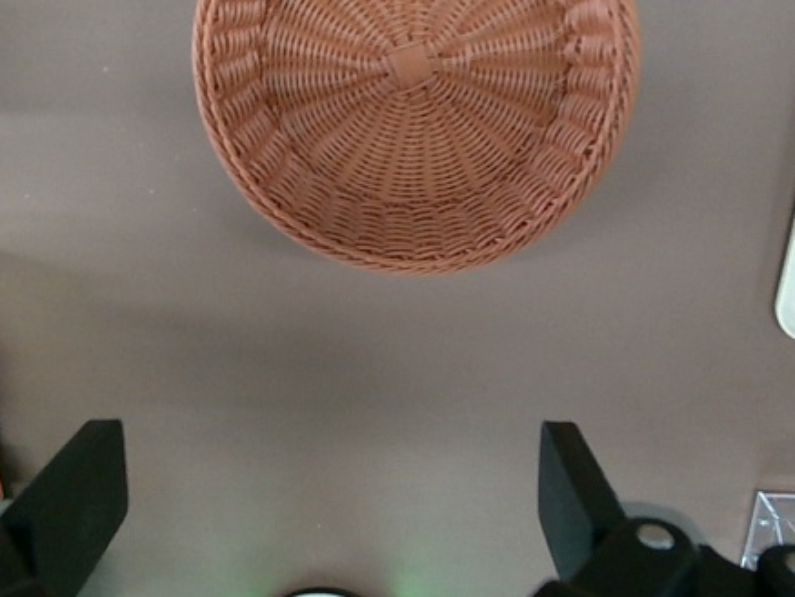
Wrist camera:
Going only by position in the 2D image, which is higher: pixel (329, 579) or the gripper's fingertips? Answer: the gripper's fingertips
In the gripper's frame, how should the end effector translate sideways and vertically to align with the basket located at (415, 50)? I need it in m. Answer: right: 0.032 and up: 0.105
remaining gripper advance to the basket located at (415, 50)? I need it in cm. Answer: 35.9
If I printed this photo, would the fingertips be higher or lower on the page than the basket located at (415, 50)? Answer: lower
